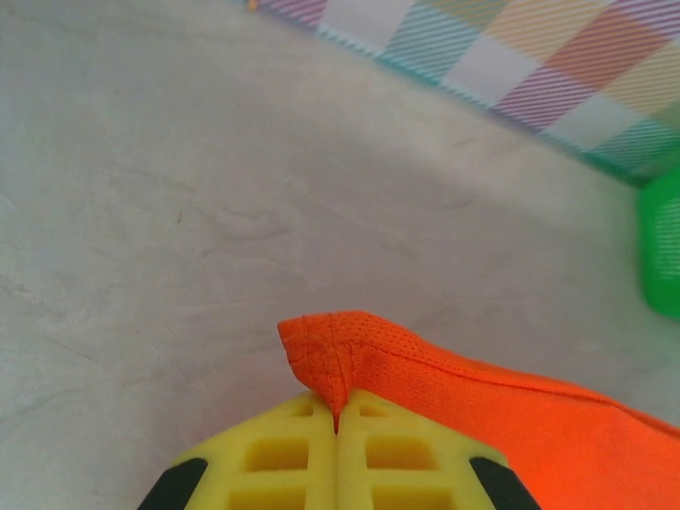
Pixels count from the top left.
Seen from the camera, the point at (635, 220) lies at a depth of 23.9 inches.
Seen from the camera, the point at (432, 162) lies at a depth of 19.9 inches.
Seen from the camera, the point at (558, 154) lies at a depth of 23.2 inches.
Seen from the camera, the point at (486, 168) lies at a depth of 21.0 inches.
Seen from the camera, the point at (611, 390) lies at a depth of 20.1 inches.
